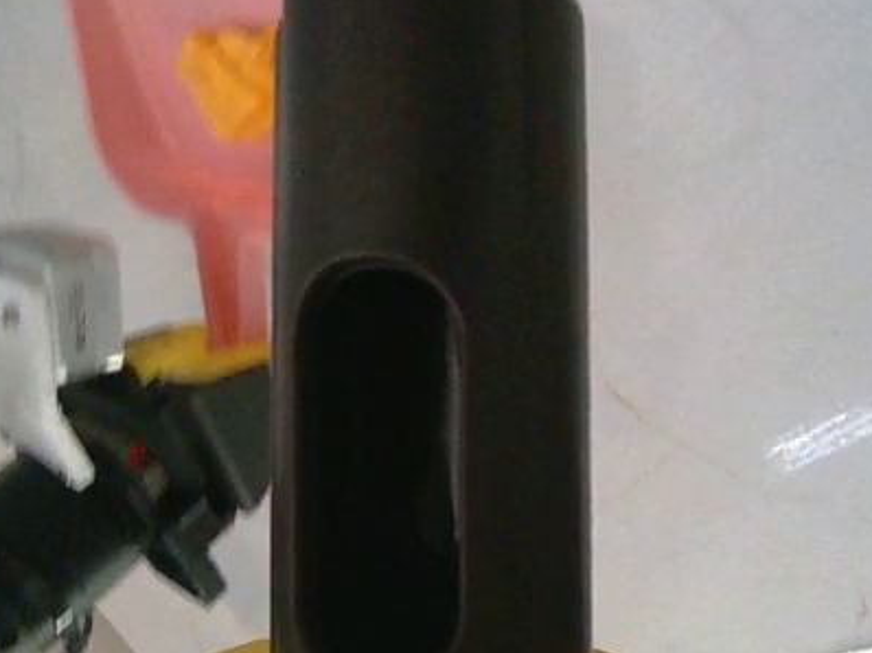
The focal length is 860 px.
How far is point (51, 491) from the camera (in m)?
0.272
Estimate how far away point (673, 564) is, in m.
0.333
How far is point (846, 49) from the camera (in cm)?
21.0
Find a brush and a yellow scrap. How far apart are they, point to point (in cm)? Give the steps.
Brush: pixel (428, 180), depth ≈ 5.2 cm
Yellow scrap: pixel (231, 82), depth ≈ 32.1 cm
Offset in the image plane ≈ 12.2 cm
Depth offset = 32.1 - 5.2 = 26.9 cm
Distance = √(offset in the image plane² + depth offset²) = √(12.2² + 26.9²) = 29.5 cm
